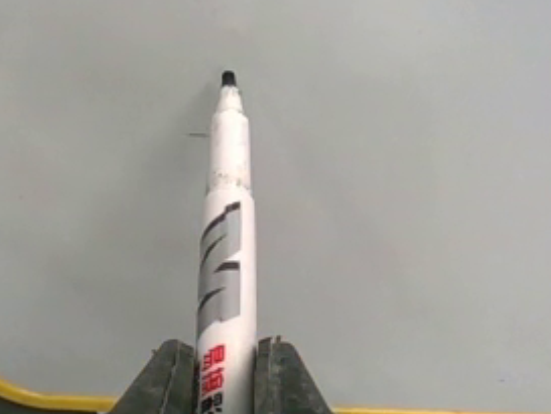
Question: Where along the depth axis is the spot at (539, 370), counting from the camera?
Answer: 0.261 m

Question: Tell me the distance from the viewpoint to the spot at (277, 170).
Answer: 0.212 m

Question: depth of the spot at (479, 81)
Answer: 0.195 m

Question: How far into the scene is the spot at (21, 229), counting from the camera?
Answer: 0.222 m

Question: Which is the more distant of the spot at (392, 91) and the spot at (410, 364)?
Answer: the spot at (410, 364)

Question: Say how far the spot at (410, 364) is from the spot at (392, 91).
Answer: 0.097 m

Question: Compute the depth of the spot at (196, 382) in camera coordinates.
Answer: 0.133 m

